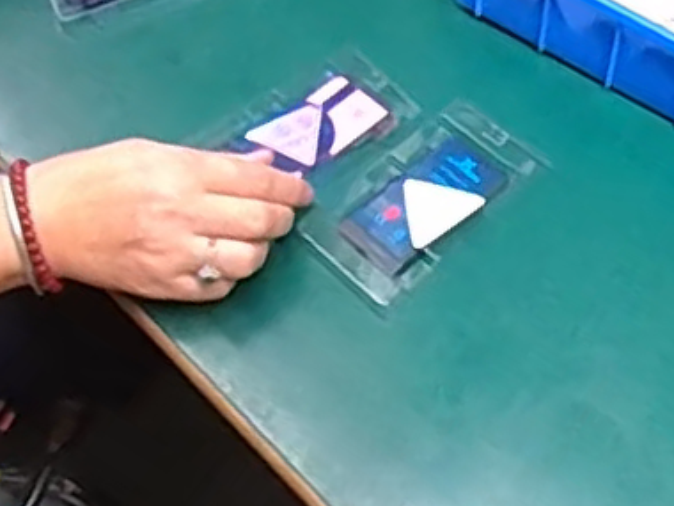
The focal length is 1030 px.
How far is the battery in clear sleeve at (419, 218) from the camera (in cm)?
56.2
